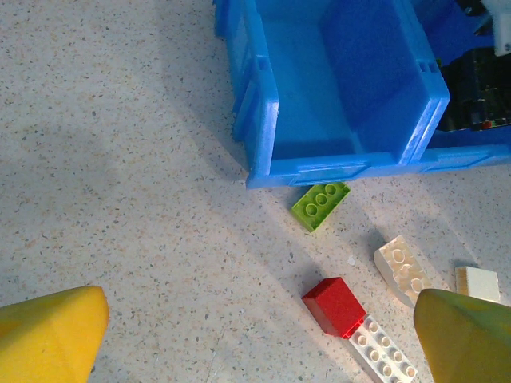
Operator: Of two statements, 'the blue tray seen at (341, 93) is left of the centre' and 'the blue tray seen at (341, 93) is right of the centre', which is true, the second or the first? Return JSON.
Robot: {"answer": "the second"}
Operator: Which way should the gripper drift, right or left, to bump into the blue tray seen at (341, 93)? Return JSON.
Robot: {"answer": "right"}
